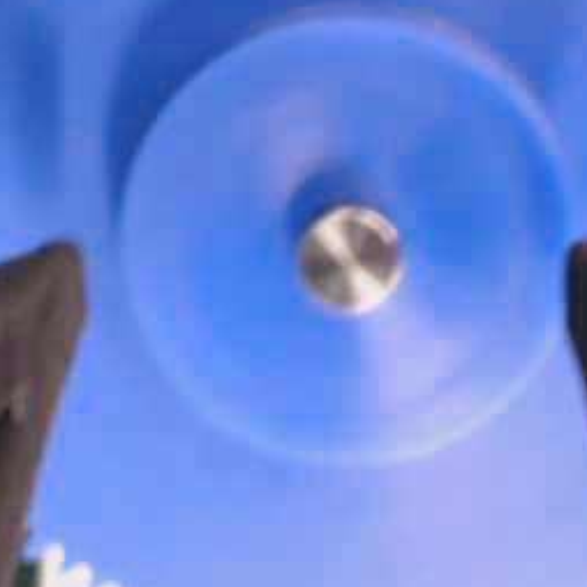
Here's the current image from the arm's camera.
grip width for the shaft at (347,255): 1.2 cm.
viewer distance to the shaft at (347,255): 17.3 cm.
